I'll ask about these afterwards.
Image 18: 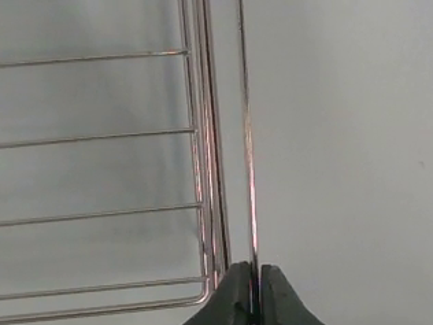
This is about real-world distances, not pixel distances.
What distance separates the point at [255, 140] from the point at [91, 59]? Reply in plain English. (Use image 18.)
approx 7.8cm
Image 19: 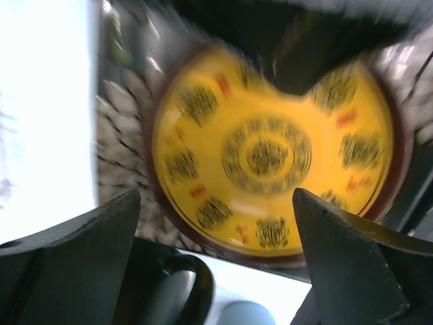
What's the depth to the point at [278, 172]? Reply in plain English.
Depth: 17.2cm.
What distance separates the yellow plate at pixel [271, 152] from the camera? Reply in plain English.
Looks like 16.8cm.
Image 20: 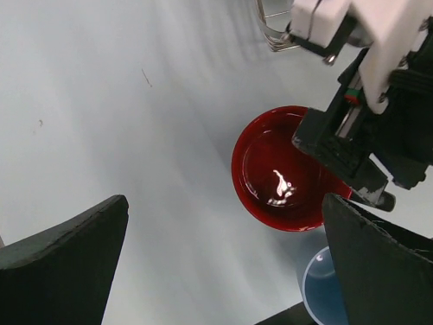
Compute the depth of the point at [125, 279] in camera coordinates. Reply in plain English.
Roughly 39.2cm.
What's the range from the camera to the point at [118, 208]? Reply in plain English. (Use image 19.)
Its depth is about 11.8cm.
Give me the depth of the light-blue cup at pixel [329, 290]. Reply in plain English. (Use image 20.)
The light-blue cup at pixel [329, 290] sits about 32.1cm away.
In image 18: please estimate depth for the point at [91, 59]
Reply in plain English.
I'd estimate 23.7cm.
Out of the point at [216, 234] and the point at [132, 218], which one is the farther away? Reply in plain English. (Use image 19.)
The point at [216, 234], by depth.
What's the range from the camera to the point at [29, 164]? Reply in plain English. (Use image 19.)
The point at [29, 164] sits about 20.8cm away.
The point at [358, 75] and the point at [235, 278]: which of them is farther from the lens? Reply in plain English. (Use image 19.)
I think the point at [235, 278].
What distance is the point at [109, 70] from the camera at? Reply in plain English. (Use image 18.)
Depth: 23.8cm.
